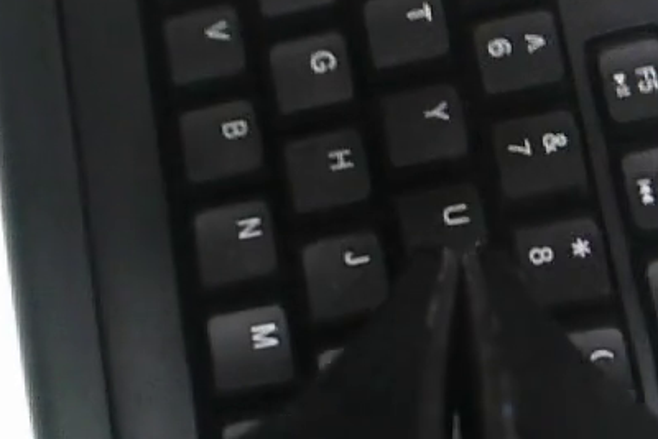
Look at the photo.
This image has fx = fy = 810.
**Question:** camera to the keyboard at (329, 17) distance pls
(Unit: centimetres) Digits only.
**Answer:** 15.0

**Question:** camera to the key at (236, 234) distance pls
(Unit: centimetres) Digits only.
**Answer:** 14.6

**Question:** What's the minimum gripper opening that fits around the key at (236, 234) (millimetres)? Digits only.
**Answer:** 15

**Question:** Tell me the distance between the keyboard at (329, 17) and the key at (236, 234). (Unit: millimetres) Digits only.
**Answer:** 43

